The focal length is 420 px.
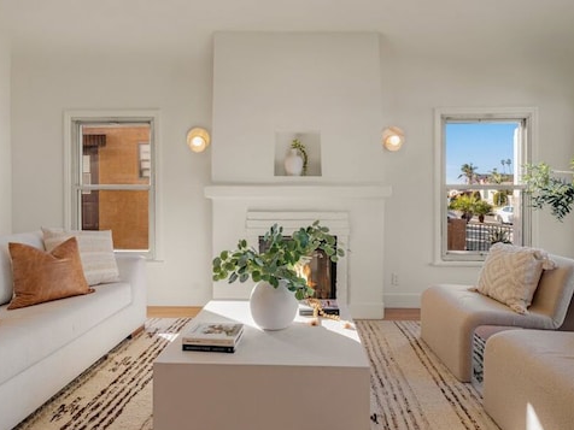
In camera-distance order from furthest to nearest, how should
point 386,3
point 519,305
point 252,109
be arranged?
point 252,109 > point 386,3 > point 519,305

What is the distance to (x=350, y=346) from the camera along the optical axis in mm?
2010

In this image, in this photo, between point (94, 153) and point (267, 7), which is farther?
point (94, 153)

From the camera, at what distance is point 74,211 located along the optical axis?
4.39 meters

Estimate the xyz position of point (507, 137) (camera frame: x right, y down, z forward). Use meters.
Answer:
(2.24, -0.79, 4.20)

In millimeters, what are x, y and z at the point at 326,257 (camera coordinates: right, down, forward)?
(368, 391, 3921)

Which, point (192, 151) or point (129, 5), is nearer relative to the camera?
point (129, 5)

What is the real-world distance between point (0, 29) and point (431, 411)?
4.60m

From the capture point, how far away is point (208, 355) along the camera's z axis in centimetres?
188

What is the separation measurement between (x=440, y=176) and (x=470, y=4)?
1592 millimetres

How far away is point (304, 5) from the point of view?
330 cm

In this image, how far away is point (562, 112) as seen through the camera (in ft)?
13.2

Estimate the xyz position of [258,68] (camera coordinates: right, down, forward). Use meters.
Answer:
(-0.26, -1.37, 3.84)

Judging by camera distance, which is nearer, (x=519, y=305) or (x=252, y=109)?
(x=519, y=305)

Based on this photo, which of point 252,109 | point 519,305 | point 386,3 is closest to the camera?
point 519,305

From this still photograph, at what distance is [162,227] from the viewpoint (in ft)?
14.1

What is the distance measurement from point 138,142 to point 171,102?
56 centimetres

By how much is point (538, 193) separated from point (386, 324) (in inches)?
79.1

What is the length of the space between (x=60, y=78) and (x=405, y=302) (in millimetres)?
4161

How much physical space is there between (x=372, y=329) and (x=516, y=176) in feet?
7.34

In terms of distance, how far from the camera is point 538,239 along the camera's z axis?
13.5 ft

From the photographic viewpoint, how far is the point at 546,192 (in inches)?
137

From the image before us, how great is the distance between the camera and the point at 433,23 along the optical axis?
3.55 meters
